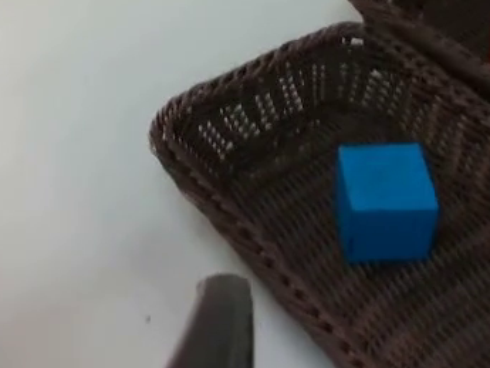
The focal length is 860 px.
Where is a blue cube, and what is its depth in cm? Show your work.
Location: (385, 191)
Edges: (385, 145), (389, 260)
Size in pixels = √((389 - 385)² + (260 - 145)²) = 115 px
True size ≈ 6.8 cm
Distance from the camera = focal length · true size / size in pixels = 860 · 6.8 / 115 = 50.9 cm
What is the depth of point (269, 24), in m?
0.72
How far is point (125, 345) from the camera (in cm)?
50.1
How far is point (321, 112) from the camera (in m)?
0.61
